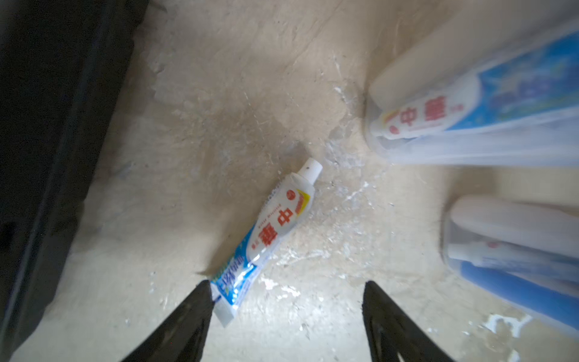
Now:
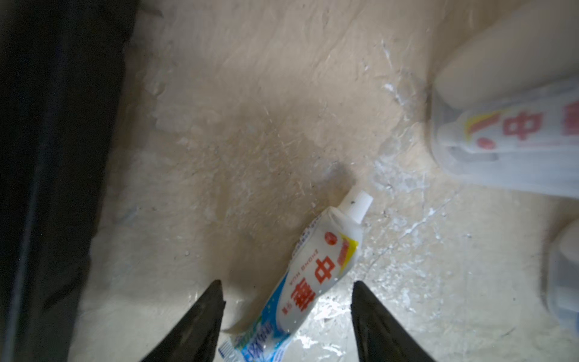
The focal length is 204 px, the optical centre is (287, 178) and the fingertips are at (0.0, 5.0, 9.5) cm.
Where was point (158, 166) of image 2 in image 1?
[154, 130]
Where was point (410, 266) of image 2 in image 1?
[350, 225]
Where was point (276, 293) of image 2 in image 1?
[247, 235]
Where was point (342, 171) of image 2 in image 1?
[302, 148]
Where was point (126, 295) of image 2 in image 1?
[114, 239]
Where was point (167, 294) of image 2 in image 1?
[152, 239]
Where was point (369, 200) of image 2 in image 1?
[320, 167]
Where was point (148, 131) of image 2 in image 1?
[147, 100]
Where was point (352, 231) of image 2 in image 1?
[306, 188]
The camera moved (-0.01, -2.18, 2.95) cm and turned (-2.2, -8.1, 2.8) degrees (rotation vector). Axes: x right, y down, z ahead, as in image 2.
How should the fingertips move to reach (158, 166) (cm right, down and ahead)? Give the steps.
In image 1: (154, 130)
Lens distortion: small, but non-square pixels can throw off triangulation
Depth ≈ 9.7 cm
Right of the camera = (x - centre x) × depth / focal length = (158 - 287) × 9.7 / 204 = -6.1 cm
Down from the camera = (y - centre y) × depth / focal length = (166 - 178) × 9.7 / 204 = -0.6 cm
Offset = (right, down, depth) - fingertips = (-6.1, -0.6, 9.7) - (0.0, 5.0, 9.5) = (-6.1, -5.6, 0.2) cm
Between the fingers? no
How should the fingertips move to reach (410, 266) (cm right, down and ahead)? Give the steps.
In image 1: (350, 225)
Lens distortion: small
With the camera's turn undone = (350, 225) rotated by (2.2, 8.1, -2.8) degrees = (385, 215)
Disparity in y = 215 - 266 = -51 px
Pixels from centre = 215 - 178 = 37 px
Depth = (focal length × move down - pixels from centre × move ahead) / disparity = (204 × (-2.18) - 37 × 2.95) / (-51) = (-444.72 - 109.15) / (-51) = -553.87 / (-51) = 10.9 cm
Right of the camera ≈ 6.6 cm
Down from the camera ≈ 4.4 cm
Offset = (right, down, depth) - fingertips = (6.6, 4.4, 10.9) - (0.0, 5.0, 9.5) = (6.6, -0.6, 1.4) cm
Between the fingers? no
